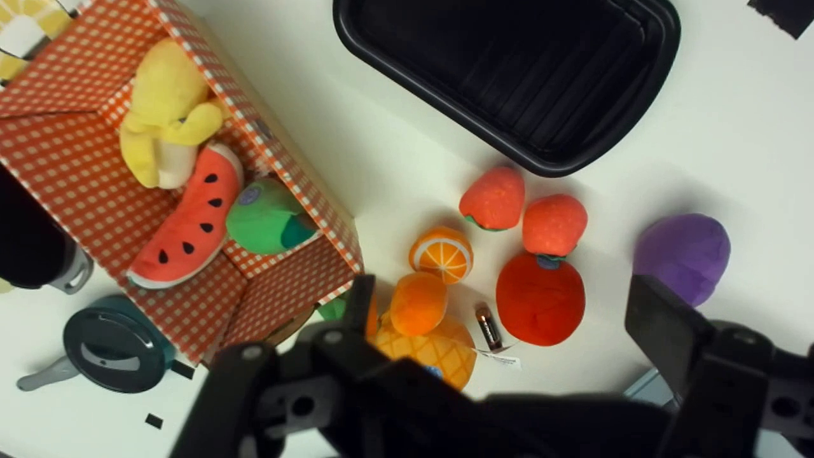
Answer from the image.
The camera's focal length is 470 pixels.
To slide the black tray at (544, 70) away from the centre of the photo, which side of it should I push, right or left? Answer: Left
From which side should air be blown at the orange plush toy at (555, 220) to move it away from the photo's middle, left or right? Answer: Left
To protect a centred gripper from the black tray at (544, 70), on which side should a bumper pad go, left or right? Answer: Right
